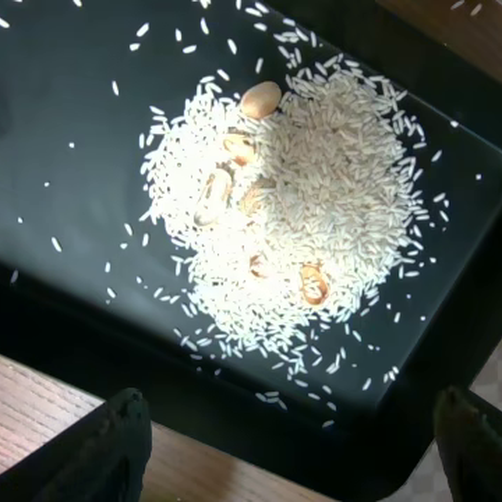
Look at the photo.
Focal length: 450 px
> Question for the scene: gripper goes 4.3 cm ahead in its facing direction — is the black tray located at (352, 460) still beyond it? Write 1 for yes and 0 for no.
1
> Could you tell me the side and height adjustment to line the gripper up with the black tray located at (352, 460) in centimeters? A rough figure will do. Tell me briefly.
Shift it 3 cm right and 12 cm down.
